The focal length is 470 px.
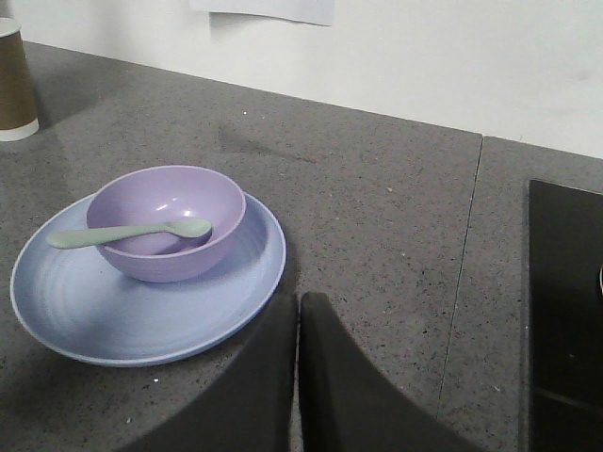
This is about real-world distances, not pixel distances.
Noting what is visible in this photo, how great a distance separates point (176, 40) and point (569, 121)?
0.583 m

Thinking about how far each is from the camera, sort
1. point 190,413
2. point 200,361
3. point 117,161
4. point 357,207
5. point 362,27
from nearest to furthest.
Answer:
point 190,413 → point 200,361 → point 357,207 → point 117,161 → point 362,27

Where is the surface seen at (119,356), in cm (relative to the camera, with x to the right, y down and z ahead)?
(-12.9, 10.4, 33.1)

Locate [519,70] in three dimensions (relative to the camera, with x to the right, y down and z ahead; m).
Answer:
(0.271, -0.173, 0.591)

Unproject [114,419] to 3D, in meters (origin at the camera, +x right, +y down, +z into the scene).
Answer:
(-0.123, 0.139, 0.308)

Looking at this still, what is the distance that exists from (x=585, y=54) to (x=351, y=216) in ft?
1.131

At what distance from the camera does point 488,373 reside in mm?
348

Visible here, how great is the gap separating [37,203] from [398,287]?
1.228 feet

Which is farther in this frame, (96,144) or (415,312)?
(96,144)

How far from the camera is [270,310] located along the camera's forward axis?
0.103 metres

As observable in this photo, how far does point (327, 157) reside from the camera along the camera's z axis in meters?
0.585

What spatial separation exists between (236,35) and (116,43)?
23.7 cm

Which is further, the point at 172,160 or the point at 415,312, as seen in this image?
the point at 172,160

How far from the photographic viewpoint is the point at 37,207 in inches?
18.98

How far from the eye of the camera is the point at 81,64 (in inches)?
31.15

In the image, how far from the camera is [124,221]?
0.431m

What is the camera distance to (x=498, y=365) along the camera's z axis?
353 mm

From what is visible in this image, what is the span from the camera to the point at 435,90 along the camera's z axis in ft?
2.111

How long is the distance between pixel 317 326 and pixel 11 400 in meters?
0.313

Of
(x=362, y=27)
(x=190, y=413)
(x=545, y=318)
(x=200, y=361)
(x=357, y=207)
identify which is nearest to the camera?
(x=190, y=413)

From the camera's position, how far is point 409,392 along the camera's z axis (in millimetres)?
333

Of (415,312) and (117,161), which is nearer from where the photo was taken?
(415,312)

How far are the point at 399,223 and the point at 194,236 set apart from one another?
0.683 ft
